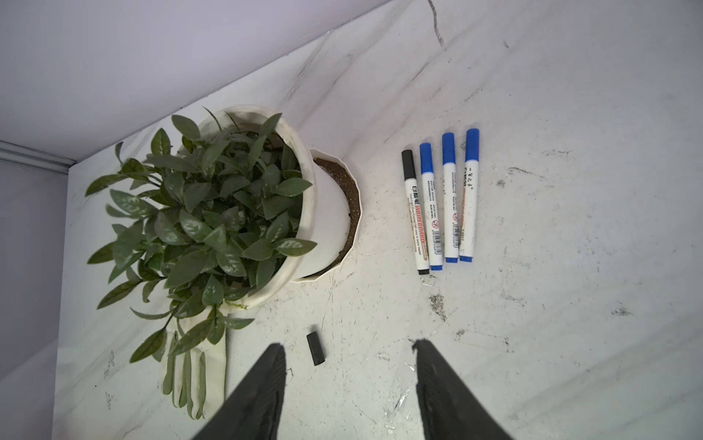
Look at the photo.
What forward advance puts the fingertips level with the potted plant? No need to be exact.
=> Approximately 8 cm.
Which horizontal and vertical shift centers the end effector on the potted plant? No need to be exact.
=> Left by 7 cm / up by 2 cm.
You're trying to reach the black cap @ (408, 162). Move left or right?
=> Right.
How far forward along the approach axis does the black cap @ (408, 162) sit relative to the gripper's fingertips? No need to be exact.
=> Approximately 22 cm.
